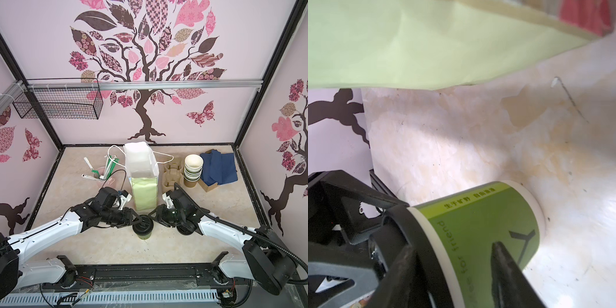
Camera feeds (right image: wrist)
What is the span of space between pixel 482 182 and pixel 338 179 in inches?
5.50

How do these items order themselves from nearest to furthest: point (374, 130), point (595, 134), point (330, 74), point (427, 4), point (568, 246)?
1. point (427, 4)
2. point (330, 74)
3. point (595, 134)
4. point (568, 246)
5. point (374, 130)

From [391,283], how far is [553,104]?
0.136 m

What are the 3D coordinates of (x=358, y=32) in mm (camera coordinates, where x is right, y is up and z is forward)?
(-27, 30, 49)

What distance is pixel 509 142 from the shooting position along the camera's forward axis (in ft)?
0.581

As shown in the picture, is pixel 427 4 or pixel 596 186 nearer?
pixel 427 4

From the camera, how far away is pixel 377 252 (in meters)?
0.108

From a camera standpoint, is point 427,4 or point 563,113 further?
point 563,113

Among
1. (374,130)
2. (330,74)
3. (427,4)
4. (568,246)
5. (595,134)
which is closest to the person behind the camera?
(427,4)

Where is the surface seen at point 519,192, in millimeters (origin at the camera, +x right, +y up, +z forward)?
(46, -28, 163)

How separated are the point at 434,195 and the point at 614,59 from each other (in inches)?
10.71

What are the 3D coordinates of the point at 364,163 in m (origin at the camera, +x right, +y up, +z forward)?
(-0.346, -0.029, 0.676)

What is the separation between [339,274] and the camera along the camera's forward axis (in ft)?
0.369

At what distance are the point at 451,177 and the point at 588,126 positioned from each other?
175 millimetres

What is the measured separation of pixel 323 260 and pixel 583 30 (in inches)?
6.82

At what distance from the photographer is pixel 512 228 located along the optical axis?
0.138 m

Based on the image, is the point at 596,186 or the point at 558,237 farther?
the point at 558,237

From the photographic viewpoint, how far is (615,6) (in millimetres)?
102

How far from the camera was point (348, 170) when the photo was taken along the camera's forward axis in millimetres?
649

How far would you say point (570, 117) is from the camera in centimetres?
13.3

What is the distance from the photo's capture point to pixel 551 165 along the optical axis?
0.496 feet

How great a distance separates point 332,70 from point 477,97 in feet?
0.477

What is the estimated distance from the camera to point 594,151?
0.127 meters
